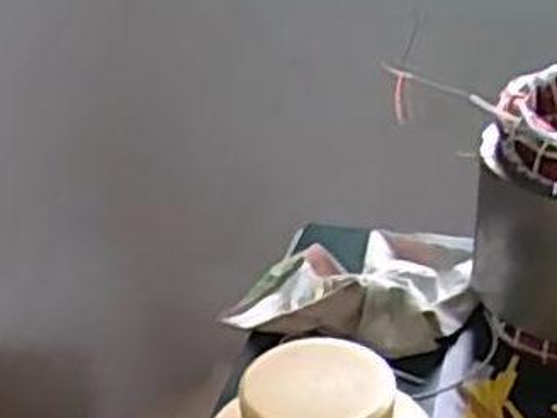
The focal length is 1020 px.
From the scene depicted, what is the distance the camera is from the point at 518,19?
147.2 cm

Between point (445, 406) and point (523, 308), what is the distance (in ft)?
0.296

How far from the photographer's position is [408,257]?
77.2cm

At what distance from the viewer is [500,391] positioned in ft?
2.138

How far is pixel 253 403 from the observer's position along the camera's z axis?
0.469 m

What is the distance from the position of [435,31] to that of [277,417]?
3.688ft

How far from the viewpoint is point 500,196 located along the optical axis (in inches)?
25.35

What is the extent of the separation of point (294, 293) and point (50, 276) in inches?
31.66

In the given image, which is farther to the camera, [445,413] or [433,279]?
[433,279]

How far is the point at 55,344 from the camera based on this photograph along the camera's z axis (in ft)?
4.866

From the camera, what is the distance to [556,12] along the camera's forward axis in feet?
4.746

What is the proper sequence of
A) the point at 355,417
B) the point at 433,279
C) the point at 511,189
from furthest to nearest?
the point at 433,279
the point at 511,189
the point at 355,417

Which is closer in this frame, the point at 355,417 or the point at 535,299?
the point at 355,417

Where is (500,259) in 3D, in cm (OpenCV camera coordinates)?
(14.9, 3.4, 68.2)

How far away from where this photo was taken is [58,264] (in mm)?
1444

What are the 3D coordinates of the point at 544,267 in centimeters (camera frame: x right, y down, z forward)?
(17.2, 3.8, 65.1)

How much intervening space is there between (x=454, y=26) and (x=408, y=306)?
2.951 feet

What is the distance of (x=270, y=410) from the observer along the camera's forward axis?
46.1 centimetres

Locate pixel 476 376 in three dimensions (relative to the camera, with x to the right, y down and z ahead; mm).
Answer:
(131, 110, 665)

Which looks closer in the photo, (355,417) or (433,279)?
(355,417)

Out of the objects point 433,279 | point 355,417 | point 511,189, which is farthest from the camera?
point 433,279

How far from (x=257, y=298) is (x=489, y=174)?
21.0 cm

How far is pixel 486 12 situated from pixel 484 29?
3.6 cm
